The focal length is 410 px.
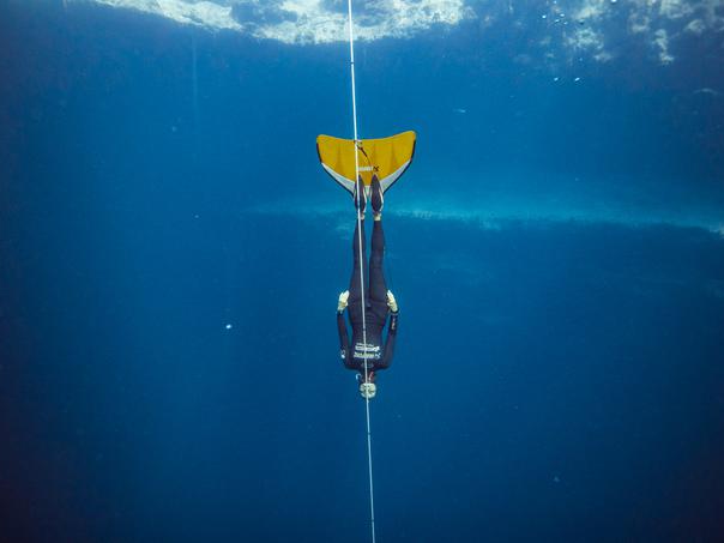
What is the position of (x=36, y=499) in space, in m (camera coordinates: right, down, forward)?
(-6.36, 4.45, 8.02)

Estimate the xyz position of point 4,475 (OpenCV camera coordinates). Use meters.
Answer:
(-6.88, 3.92, 7.88)

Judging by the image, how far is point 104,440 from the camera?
8.35 meters

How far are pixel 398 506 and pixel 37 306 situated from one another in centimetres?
827

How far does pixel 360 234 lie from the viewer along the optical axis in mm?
4473

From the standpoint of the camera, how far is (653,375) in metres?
8.78

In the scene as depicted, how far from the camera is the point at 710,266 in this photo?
26.6ft

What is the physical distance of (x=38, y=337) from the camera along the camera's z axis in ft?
25.6

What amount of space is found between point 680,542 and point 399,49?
1157 centimetres

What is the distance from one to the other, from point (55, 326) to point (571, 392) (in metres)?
10.7

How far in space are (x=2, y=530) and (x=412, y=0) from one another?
1268 centimetres

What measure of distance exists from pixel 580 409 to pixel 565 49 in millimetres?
7395

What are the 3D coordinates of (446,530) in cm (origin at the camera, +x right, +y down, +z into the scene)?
(182, 558, 889)

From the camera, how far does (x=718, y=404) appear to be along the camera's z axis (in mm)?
8653

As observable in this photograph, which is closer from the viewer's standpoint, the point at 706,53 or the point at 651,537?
the point at 706,53

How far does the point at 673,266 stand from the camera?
8224 millimetres

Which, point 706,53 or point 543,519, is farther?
point 543,519

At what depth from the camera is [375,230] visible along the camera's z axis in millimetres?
4474

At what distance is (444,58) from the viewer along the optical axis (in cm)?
799

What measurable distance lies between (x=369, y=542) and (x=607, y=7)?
1124 cm
